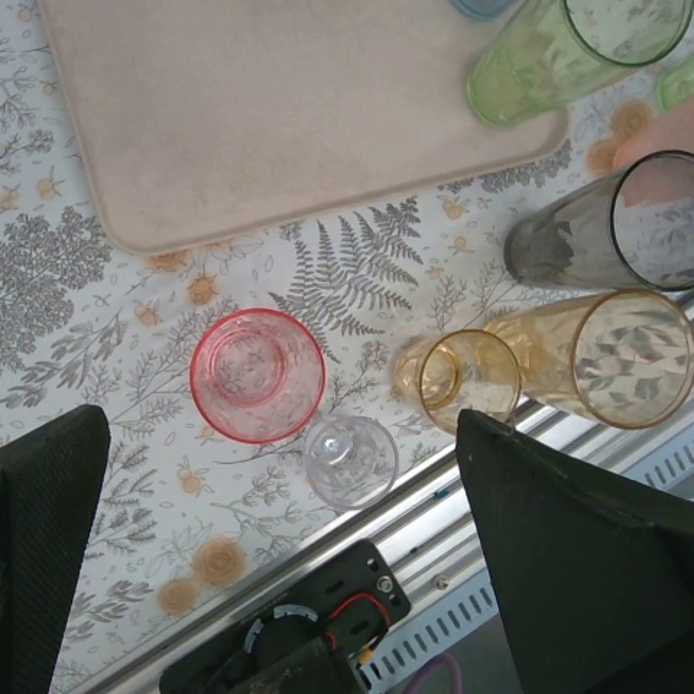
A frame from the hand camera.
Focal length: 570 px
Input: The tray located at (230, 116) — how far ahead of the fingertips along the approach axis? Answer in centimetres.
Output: 32.7 cm
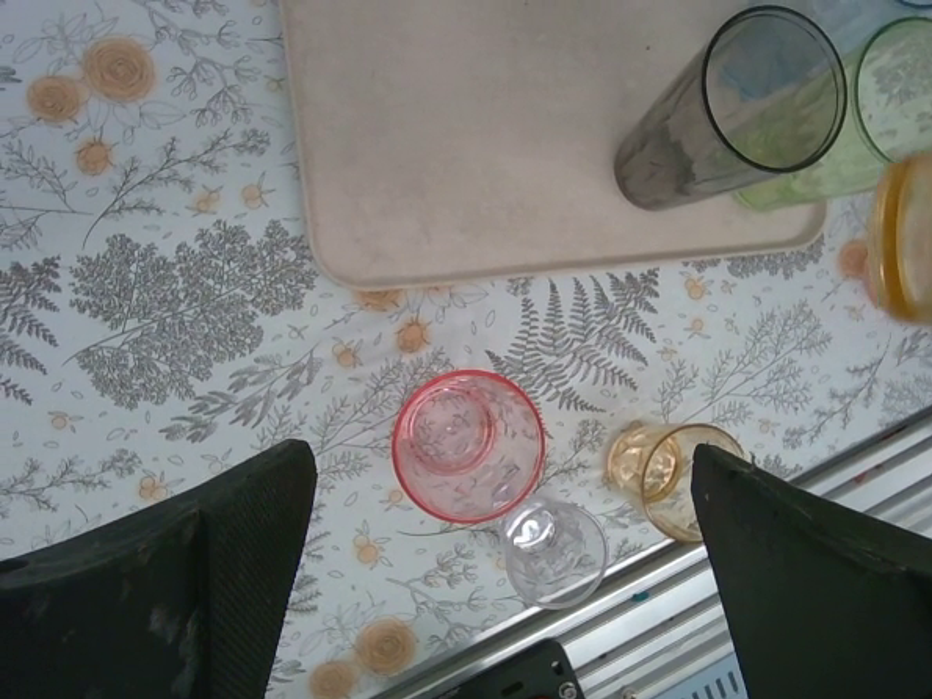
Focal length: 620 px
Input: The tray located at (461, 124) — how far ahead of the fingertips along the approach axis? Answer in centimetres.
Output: 31.5 cm
